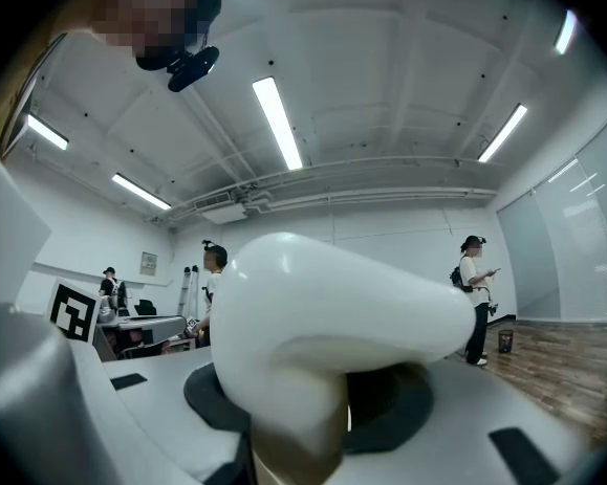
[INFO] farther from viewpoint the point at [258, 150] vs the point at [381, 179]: the point at [381, 179]
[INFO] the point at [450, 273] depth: 2.26 m
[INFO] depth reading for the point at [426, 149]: 2.53 m
